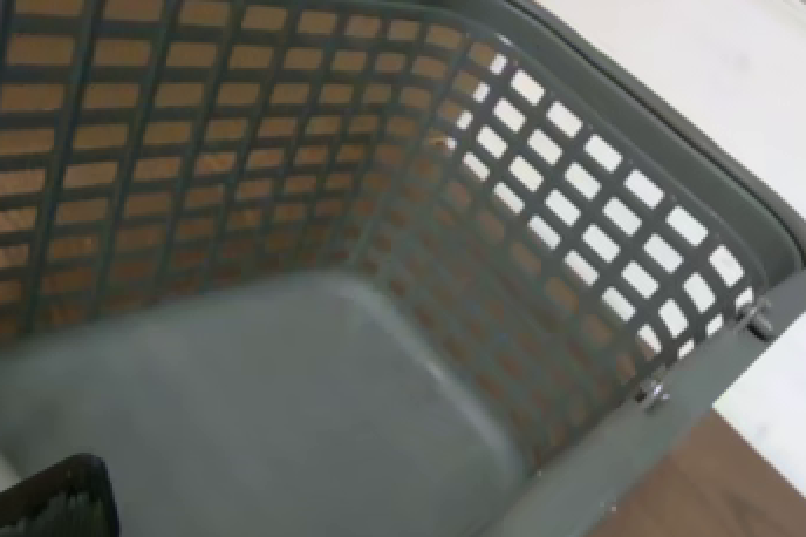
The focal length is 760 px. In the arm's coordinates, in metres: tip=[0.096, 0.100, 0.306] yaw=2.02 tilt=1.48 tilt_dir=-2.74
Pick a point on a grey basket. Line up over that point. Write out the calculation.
Grey basket: at (303, 392)
Spot straight below the gripper: below the image
Offset right in the image: about 0.035 m
Offset up in the image: about 0.294 m
Image right, in the arm's axes = (cos(yaw), sin(yaw)) = (cos(2.02), sin(2.02)) = (-0.434, 0.901)
Image up, in the arm's axes = (-sin(yaw), cos(yaw)) = (-0.901, -0.434)
Move = offset right * image right + offset up * image up = 0.035 * (-0.434, 0.901) + 0.294 * (-0.901, -0.434) = (-0.280, -0.096) m
New position = tip + move = (0.096, 0.100) + (-0.280, -0.096) = (-0.184, 0.004) m
Distance to move = sqrt((-0.280)^2 + (-0.096)^2) = 0.296 m
Lined up before moving (within 0.02 m)? 0.296 >= 0.02, so no
